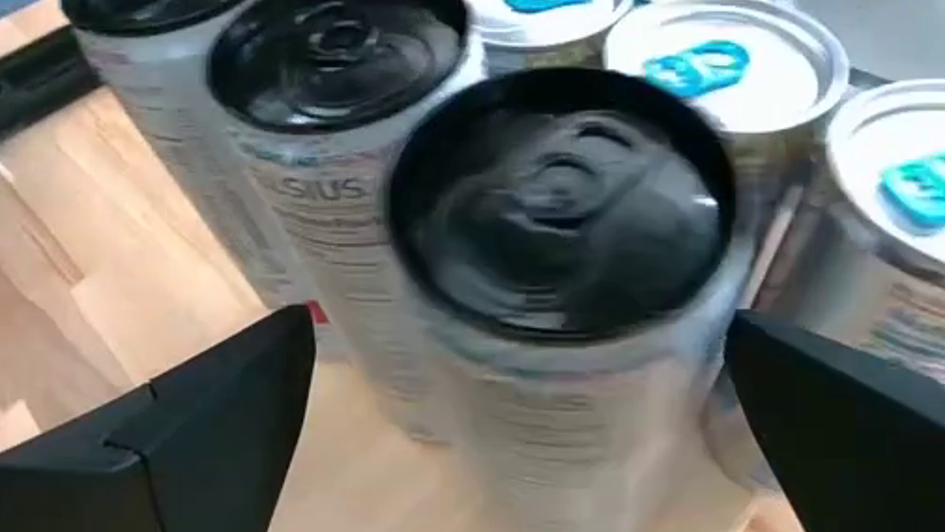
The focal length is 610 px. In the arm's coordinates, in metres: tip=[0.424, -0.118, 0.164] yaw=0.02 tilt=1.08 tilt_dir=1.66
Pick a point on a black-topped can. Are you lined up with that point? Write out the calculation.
Black-topped can: at (560, 216)
Going straight down, the gripper lands at: (536, 329)
Error right in the picture ≈ 0.005 m
Error up in the picture ≈ 0.002 m
Picture right, in the arm's axes = (cos(yaw), sin(yaw)) = (cos(0.02), sin(0.02)) = (1.000, 0.020)
Picture up, in the arm's axes = (-sin(yaw), cos(yaw)) = (-0.020, 1.000)
Move = error right × picture right + error up × picture up = 0.005 × (1.000, 0.020) + 0.002 × (-0.020, 1.000) = (0.005, 0.002) m
New position = tip + move = (0.424, -0.118) + (0.005, 0.002) = (0.429, -0.116) m
Length of the move = √(0.005² + 0.002²) = 0.005 m
Lined up (within 0.02 m)? 0.005 < 0.02, so yes
